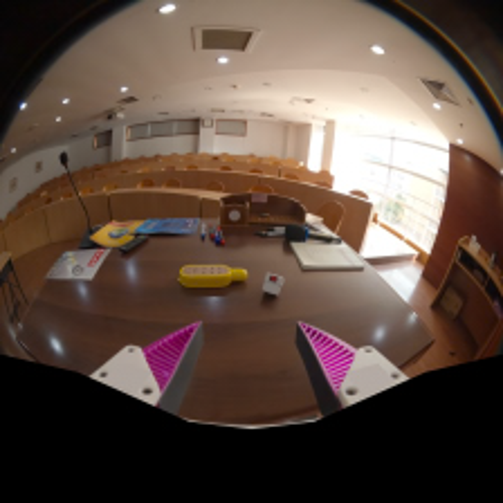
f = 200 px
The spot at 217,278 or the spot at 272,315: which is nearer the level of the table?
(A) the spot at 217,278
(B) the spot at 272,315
B

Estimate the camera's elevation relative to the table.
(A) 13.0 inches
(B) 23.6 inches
A

